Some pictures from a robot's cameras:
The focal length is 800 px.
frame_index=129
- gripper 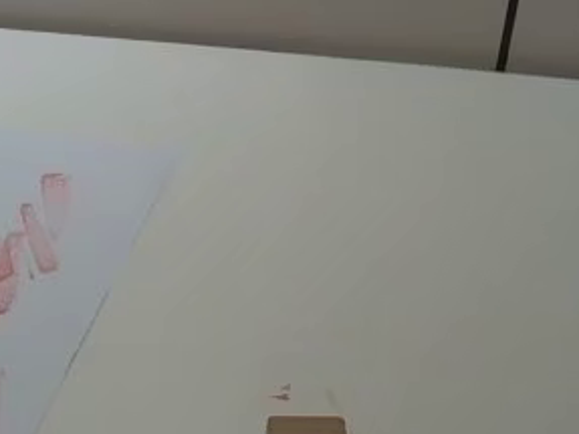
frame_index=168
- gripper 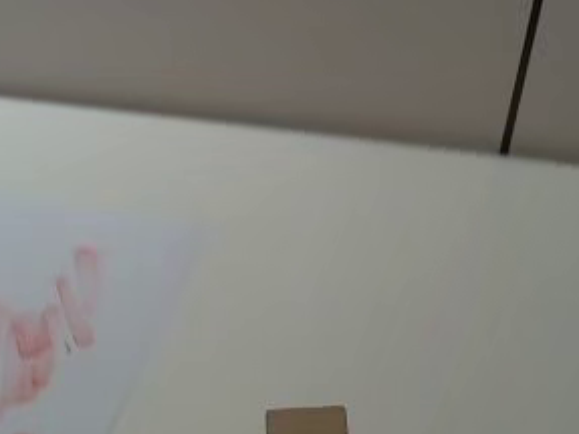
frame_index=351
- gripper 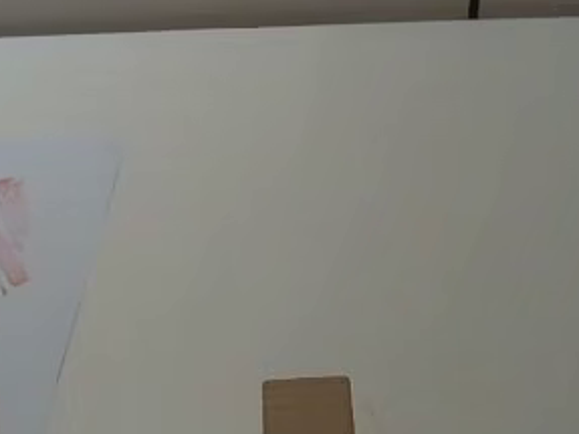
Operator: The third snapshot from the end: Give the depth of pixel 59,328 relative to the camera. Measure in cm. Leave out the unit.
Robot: 25.8
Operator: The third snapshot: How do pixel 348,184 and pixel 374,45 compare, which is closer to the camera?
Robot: pixel 348,184
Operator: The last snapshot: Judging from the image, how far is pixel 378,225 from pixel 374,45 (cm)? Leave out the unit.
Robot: 9.8
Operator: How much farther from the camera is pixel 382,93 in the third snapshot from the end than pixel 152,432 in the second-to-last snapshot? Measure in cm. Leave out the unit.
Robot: 9.6
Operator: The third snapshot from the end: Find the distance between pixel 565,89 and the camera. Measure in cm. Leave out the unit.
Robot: 36.1
